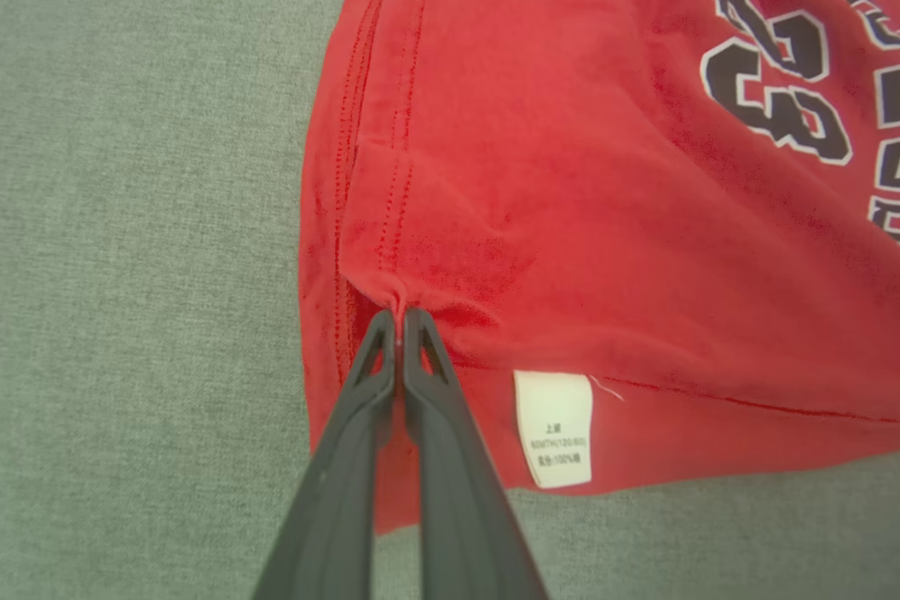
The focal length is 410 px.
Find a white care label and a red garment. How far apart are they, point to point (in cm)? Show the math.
White care label: pixel (554, 400), depth ≈ 13.4 cm
Red garment: pixel (626, 209), depth ≈ 14.9 cm
Offset across the image ≈ 7.5 cm
Depth offset = 14.9 − 13.4 = 1.5 cm
Straight-line distance = √(offset across the image² + depth offset²) = √(7.5² + 1.5²) = 7.6 cm
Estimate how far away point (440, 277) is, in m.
0.14
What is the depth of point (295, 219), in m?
0.14
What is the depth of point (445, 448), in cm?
7.0
